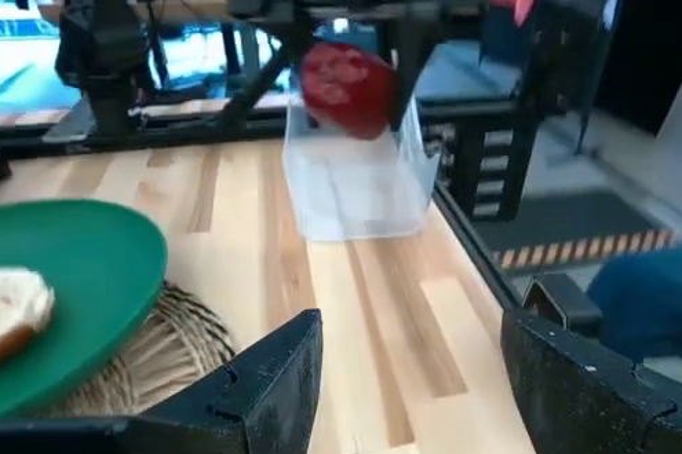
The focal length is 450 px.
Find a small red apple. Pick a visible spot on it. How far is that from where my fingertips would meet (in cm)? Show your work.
Where the fingertips would meet: at (413, 330), depth ≈ 11.0 cm
Small red apple: at (347, 77), depth ≈ 27.9 cm
Forward = object depth - fingertip depth = 27.9 - 11.0 = 16.9 cm
Right of the fingertips ≈ -2.6 cm
Down from the fingertips ≈ -12.9 cm
Straight-line distance = √(forward² + right² + down²) = √(16.9² + (-2.6)² + (-12.9)²) = 21.4 cm
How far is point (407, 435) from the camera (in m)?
0.265
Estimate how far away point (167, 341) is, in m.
0.318
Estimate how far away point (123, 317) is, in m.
0.315
